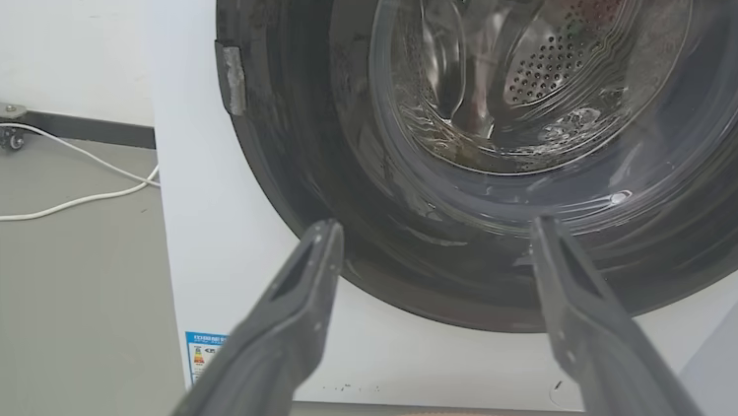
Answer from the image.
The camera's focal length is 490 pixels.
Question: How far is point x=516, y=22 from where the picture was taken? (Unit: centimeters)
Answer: 39.1

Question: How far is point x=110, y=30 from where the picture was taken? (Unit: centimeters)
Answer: 103.7

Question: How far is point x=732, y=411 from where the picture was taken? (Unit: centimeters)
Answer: 63.3

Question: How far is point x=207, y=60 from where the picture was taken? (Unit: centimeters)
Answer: 37.3

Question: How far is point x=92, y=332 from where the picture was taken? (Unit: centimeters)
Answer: 74.2

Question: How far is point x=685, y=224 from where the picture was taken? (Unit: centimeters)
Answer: 40.4

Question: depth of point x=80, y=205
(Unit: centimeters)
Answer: 98.1

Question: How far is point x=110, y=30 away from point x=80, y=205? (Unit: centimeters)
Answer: 35.3

